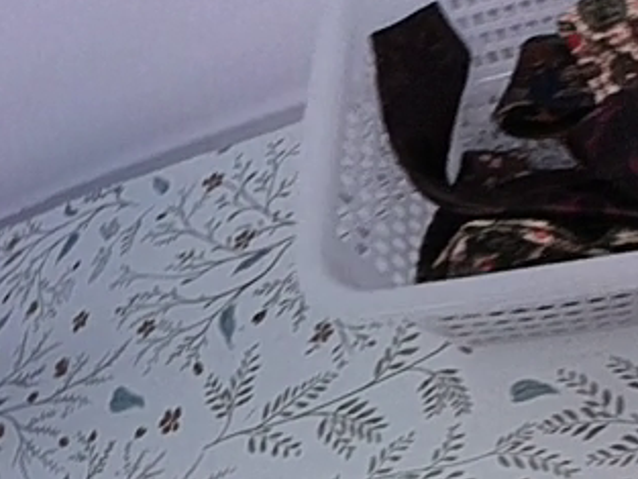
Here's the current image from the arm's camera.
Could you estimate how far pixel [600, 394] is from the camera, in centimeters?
29.8
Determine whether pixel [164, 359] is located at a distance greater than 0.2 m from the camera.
Yes
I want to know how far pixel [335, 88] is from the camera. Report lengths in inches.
13.5
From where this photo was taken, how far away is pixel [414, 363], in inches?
14.0
